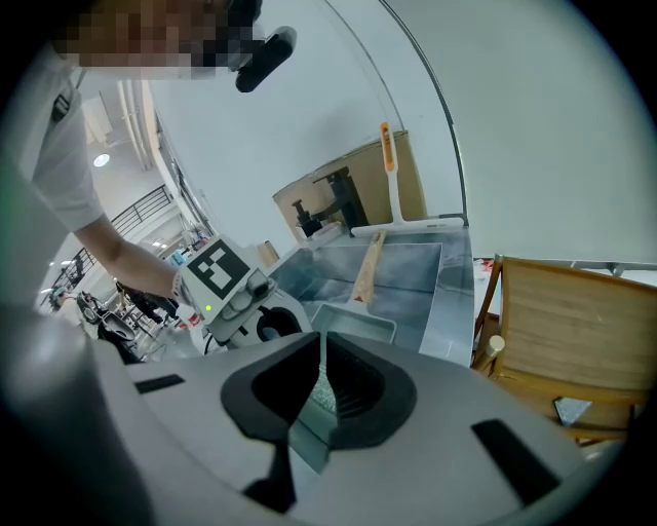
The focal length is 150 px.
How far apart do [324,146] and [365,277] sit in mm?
405

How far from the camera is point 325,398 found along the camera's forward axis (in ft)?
0.691

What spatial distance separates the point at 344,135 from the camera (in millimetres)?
355

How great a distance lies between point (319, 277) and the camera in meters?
0.556

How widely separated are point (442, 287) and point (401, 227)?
0.164m

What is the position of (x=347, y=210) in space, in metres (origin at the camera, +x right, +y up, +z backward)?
(0.044, 0.122, -0.366)

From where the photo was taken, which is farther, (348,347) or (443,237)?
(443,237)

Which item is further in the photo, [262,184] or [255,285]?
[262,184]

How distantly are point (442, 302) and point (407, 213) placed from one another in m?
0.276

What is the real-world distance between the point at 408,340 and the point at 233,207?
1314 mm

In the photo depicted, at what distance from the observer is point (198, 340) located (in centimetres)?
56.5

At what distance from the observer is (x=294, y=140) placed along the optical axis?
0.445 m

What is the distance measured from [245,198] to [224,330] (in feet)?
3.119

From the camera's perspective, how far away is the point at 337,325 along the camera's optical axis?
0.974 ft

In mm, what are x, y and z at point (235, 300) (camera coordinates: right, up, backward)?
(-108, -46, -159)

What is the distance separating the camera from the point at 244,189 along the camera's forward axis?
81.0cm

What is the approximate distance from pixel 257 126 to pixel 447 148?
2.200 feet

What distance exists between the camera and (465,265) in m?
0.176

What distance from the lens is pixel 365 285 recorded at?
27.5cm

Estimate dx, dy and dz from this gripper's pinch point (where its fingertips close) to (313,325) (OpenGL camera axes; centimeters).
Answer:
(-2.5, -7.8, -19.3)

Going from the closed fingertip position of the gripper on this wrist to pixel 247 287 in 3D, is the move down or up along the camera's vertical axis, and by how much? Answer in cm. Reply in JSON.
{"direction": "up", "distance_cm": 2.2}

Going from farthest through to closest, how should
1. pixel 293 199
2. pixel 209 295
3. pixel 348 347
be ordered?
pixel 293 199, pixel 209 295, pixel 348 347

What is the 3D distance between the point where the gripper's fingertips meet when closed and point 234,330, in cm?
11.3

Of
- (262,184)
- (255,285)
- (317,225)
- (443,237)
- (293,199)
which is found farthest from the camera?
(262,184)

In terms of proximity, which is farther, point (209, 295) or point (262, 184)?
point (262, 184)

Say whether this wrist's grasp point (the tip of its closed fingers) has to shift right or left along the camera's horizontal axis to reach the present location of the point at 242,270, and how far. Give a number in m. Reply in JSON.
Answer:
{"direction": "left", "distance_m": 0.093}

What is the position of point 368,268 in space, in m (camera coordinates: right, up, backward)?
(0.073, -0.016, -0.288)
